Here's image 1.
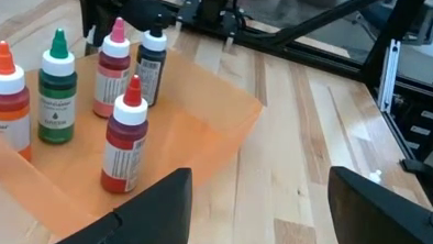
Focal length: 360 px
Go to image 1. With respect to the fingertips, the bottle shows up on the left side of the frame.
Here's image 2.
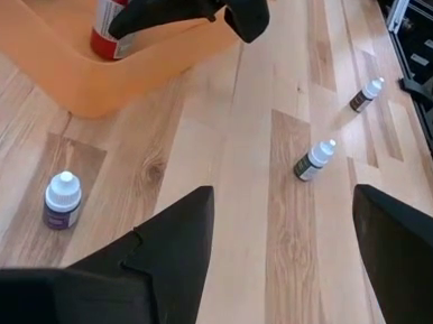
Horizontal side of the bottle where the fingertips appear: left
